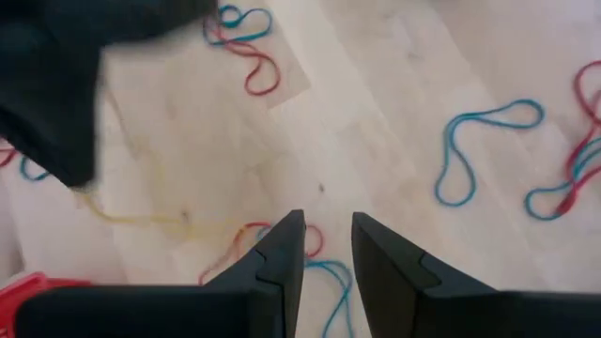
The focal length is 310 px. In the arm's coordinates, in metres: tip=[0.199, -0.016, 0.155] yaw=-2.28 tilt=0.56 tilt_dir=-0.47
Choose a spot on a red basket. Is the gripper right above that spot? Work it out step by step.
Red basket: at (36, 283)
Spot straight below the gripper: (341, 225)
Error right in the image ≈ -0.235 m
Error up in the image ≈ -0.044 m
Image right, in the arm's axes = (cos(yaw), sin(yaw)) = (cos(-2.28), sin(-2.28)) = (-0.651, -0.759)
Image up, in the arm's axes = (-sin(yaw), cos(yaw)) = (0.759, -0.651)
Move = error right * image right + error up * image up = -0.235 * (-0.651, -0.759) + (-0.044) * (0.759, -0.651) = (0.120, 0.207) m
Target = tip + move = (0.199, -0.016) + (0.120, 0.207) = (0.319, 0.191) m
Distance to move = sqrt(0.120^2 + 0.207^2) = 0.239 m
Lined up (within 0.02 m)? 0.239 >= 0.02, so no
